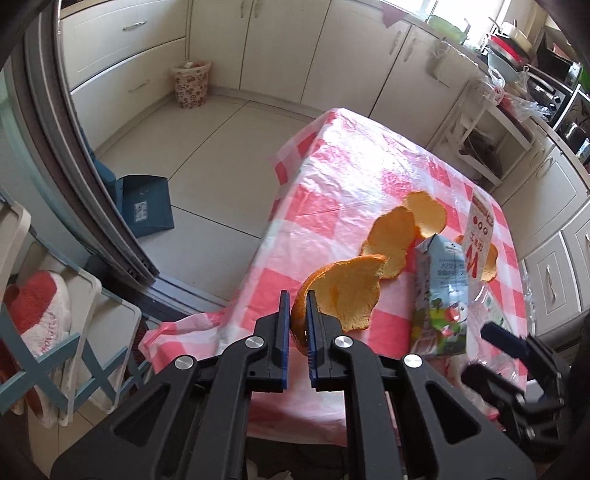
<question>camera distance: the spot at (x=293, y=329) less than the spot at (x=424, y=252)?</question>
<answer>yes</answer>
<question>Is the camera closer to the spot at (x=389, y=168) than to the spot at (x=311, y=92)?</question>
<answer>yes</answer>
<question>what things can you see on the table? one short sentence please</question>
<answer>there are pieces of orange peel, a printed carton and some clear plastic packaging on the table.</answer>
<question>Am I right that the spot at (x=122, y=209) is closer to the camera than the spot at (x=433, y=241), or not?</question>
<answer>no</answer>
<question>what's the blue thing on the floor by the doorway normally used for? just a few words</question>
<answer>collecting swept-up dirt</answer>
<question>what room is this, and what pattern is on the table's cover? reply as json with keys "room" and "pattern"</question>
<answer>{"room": "kitchen", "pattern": "checked"}</answer>
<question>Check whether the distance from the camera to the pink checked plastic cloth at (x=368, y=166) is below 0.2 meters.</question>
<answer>no</answer>
